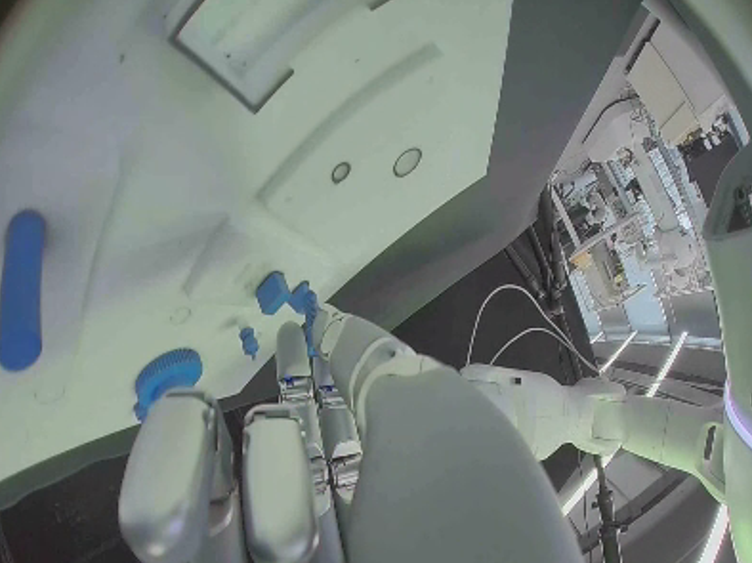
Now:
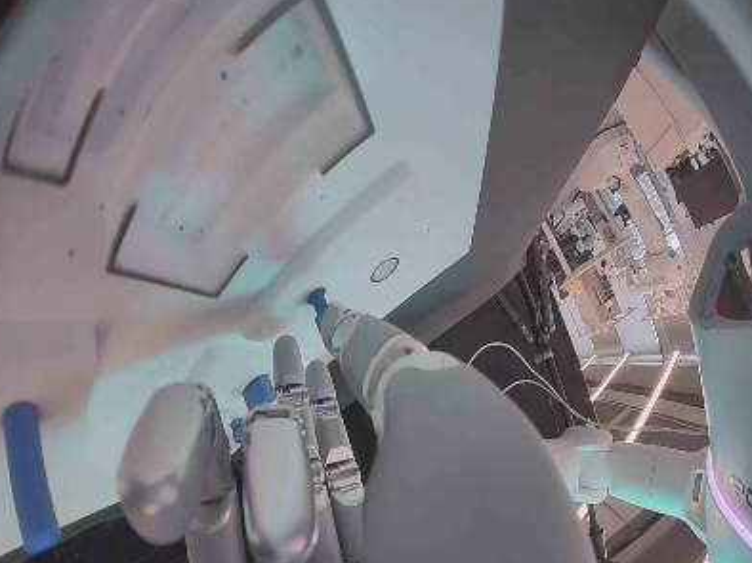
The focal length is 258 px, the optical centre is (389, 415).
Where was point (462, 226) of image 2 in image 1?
[481, 138]
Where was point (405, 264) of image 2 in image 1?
[426, 163]
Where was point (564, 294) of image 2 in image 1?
[572, 266]
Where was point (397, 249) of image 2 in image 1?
[420, 141]
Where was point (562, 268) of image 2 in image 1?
[571, 239]
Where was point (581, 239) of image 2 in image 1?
[591, 212]
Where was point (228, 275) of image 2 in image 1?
[269, 91]
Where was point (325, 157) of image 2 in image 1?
out of view
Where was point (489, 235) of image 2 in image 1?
[505, 161]
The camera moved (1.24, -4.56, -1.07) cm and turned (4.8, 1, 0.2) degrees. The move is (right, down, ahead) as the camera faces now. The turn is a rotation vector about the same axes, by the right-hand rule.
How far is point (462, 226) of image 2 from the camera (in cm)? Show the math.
In image 1: (481, 138)
Lens distortion: too large to triangulate
Depth ≈ 18.5 cm
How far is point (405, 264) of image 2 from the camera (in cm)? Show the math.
In image 1: (426, 163)
Lens distortion: too large to triangulate
Depth ≈ 18.6 cm
